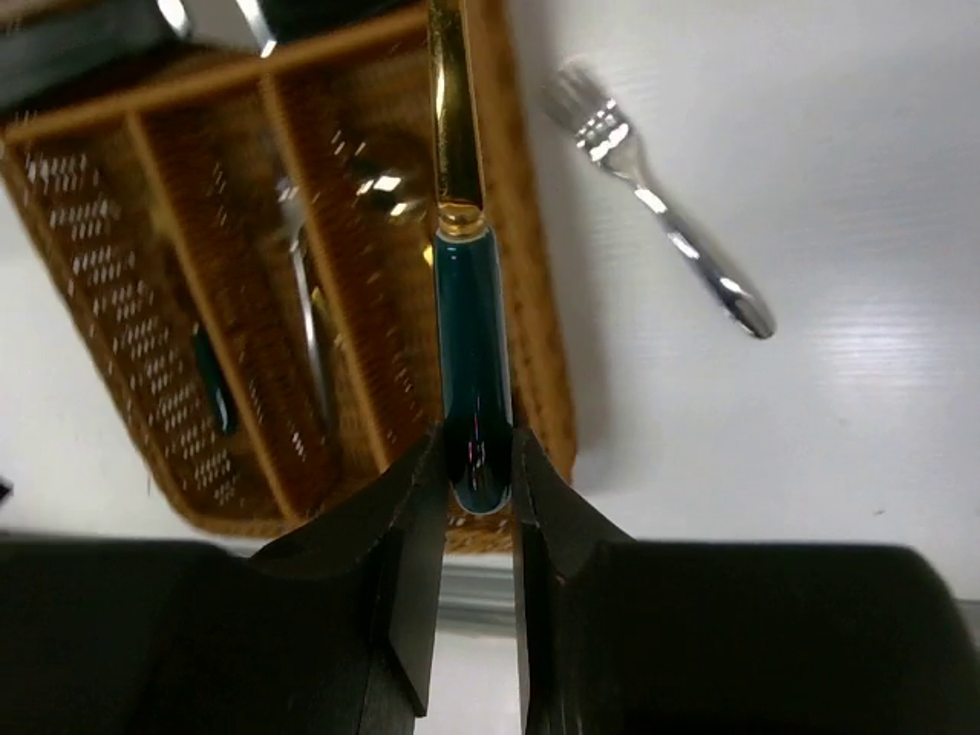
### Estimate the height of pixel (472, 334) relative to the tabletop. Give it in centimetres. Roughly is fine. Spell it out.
twenty centimetres

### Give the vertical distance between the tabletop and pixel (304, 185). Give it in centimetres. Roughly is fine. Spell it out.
five centimetres

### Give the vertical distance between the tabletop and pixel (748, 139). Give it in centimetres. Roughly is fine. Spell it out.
zero centimetres

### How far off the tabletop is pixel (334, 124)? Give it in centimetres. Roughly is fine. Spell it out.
two centimetres

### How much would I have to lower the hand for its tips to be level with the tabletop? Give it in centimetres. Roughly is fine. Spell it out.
nineteen centimetres

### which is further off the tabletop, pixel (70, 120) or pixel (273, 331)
pixel (70, 120)

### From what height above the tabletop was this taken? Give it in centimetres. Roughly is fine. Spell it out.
thirty-one centimetres

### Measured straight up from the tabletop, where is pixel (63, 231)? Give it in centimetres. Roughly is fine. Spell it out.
five centimetres

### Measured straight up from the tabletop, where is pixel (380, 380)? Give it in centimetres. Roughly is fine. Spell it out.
four centimetres

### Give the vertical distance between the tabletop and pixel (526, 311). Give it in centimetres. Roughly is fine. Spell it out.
five centimetres

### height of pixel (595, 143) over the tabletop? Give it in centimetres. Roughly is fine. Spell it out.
zero centimetres

